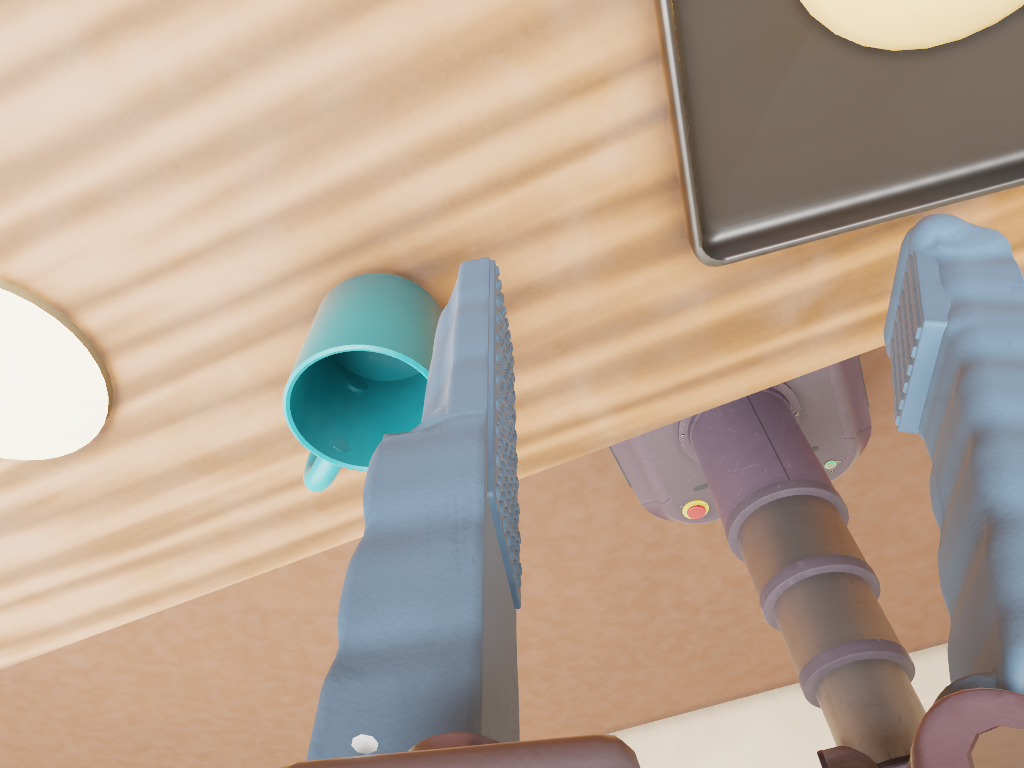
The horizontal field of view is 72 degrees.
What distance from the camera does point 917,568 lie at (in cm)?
171.9

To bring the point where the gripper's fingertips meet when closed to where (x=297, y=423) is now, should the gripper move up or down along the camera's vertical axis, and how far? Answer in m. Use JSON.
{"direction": "down", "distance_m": 0.036}

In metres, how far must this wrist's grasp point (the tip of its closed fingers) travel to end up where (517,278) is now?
0.09

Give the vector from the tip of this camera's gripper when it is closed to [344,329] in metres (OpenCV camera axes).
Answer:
(-0.058, 0.002, 0.046)

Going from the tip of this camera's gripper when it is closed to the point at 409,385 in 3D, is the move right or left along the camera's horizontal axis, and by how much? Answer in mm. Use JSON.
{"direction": "left", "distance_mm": 44}

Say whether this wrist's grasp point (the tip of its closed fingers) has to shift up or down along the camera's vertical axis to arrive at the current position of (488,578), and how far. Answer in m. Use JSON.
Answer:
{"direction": "down", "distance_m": 0.052}

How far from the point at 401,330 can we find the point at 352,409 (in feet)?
0.19

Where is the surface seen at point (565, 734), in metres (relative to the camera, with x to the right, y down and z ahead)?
(0.164, 1.074, 2.141)

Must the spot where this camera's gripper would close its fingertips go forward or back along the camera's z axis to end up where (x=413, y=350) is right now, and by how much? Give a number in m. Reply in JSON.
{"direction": "forward", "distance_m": 0.046}

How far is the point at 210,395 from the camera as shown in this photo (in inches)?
12.76

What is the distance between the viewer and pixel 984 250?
0.16 meters

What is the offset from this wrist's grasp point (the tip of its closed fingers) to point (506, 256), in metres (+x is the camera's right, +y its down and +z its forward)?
(-0.001, -0.031, 0.085)

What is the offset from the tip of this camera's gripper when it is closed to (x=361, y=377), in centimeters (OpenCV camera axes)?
(-6.6, 1.9, 11.1)

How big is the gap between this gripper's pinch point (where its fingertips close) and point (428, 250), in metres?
0.09

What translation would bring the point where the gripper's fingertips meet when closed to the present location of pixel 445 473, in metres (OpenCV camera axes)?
(-0.010, 0.037, -0.080)

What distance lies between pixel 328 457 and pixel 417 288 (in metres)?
0.08

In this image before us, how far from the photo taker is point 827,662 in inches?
29.82

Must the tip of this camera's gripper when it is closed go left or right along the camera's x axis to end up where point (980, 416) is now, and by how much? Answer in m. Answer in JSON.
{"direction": "right", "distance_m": 0.083}

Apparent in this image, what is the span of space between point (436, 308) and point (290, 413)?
0.240 feet

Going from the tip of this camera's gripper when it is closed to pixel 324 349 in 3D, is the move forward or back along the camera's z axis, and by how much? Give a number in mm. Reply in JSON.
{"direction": "forward", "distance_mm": 38}
